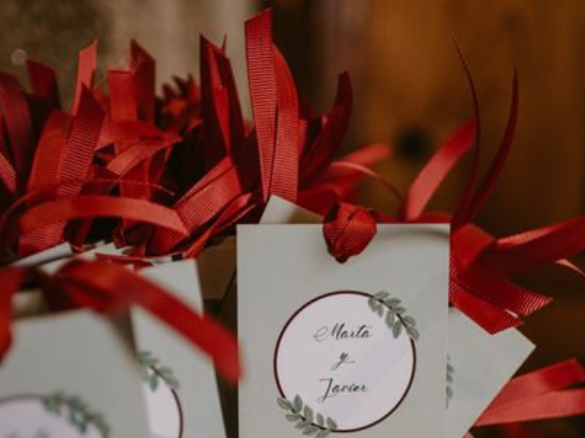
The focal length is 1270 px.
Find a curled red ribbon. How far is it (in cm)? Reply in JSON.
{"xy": [549, 396], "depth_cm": 35.9}
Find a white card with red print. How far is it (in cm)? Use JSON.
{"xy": [345, 358], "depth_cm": 32.5}
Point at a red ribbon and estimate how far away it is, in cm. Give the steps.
Pixel: (146, 296)
Opposite edges: (58, 269), (237, 351)
Size in the image = √((237 - 58)² + (351 - 269)²) = 197 px
Real size ≈ 4.4 cm
Depth = focal length × real size / size in the image = 1270 × 4.4 / 197 = 28.4 cm
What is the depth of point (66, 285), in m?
0.294
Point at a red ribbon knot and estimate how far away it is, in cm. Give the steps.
Pixel: (348, 230)
Opposite edges: (333, 256), (360, 207)
Size in the image = √((360 - 333)² + (256 - 207)²) = 56 px
Real size ≈ 1.4 cm
Depth = focal length × real size / size in the image = 1270 × 1.4 / 56 = 31.8 cm
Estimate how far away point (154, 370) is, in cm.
31.3
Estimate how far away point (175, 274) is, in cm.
30.5
